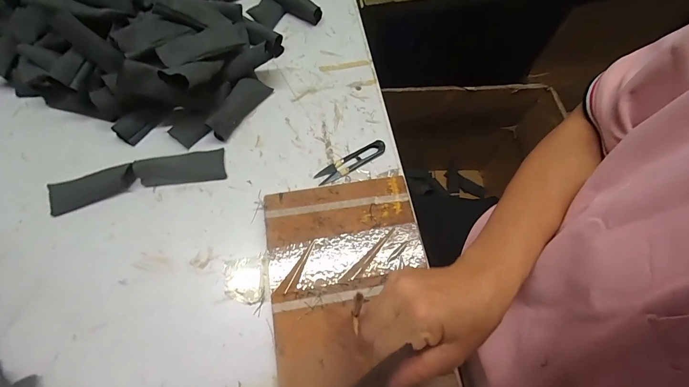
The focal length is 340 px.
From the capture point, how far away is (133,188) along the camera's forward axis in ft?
1.421

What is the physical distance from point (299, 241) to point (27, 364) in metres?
0.306

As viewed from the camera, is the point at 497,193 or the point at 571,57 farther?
the point at 497,193

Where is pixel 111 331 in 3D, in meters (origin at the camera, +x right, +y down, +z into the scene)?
(-0.255, 0.151, 0.370)

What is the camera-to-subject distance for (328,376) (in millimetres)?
341

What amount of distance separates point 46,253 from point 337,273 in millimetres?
346

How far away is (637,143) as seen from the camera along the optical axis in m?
0.227

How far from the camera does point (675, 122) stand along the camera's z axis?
0.671ft

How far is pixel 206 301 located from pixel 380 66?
60.5 cm

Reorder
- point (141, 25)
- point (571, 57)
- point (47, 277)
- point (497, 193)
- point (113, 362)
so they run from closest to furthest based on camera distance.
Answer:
point (113, 362), point (47, 277), point (141, 25), point (571, 57), point (497, 193)

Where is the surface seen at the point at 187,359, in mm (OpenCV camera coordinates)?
(-166, 176, 358)

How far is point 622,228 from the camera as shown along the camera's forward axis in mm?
216

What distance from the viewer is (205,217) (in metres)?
0.421

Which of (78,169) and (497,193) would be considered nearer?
(78,169)

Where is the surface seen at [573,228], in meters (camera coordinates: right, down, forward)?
(0.166, 0.025, 0.246)

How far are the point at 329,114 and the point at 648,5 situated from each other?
31.26 inches

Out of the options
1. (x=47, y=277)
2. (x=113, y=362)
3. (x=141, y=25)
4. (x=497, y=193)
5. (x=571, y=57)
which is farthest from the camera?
(x=497, y=193)

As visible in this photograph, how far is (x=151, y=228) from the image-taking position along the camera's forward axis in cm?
41.4

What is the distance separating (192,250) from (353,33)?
397mm

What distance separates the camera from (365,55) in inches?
20.37

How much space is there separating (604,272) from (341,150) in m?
0.312

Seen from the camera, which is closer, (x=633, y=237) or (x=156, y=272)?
(x=633, y=237)

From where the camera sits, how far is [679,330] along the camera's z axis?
0.177 metres
